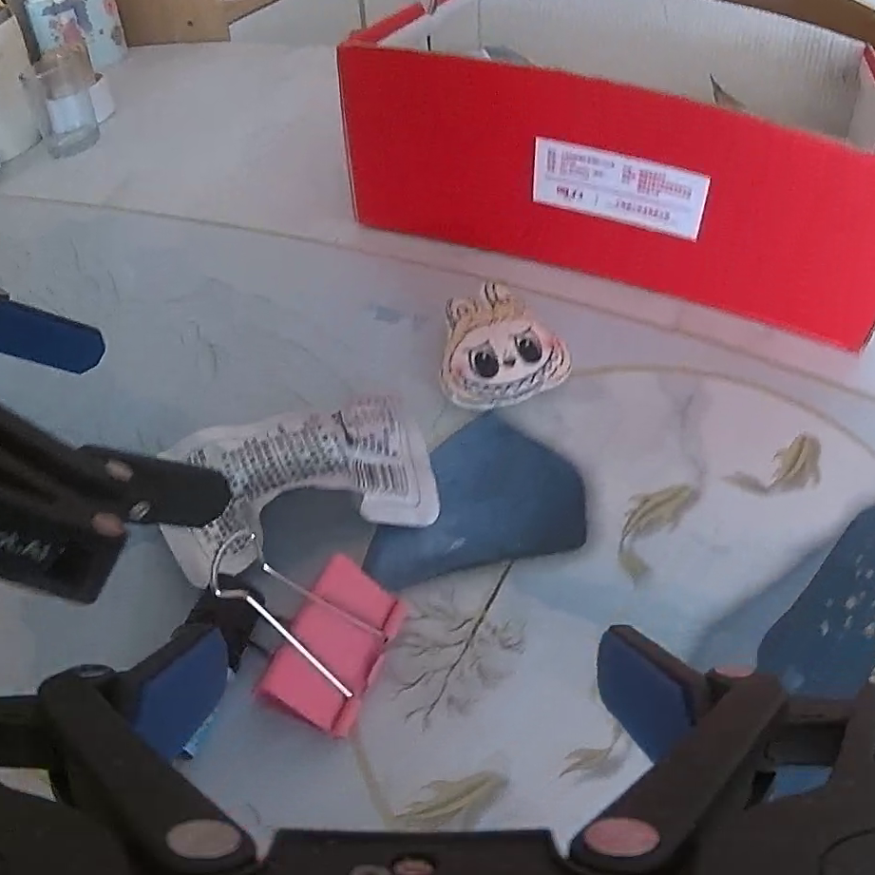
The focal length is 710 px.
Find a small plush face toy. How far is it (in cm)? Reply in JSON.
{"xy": [502, 363], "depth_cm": 27.2}
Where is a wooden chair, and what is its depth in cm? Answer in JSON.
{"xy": [810, 12], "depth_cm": 75.1}
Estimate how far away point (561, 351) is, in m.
0.28
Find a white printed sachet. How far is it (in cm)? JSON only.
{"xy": [316, 468], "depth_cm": 25.3}
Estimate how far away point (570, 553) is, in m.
0.24
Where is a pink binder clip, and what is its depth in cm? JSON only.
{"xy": [334, 637], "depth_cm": 20.8}
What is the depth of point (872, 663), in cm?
20.7
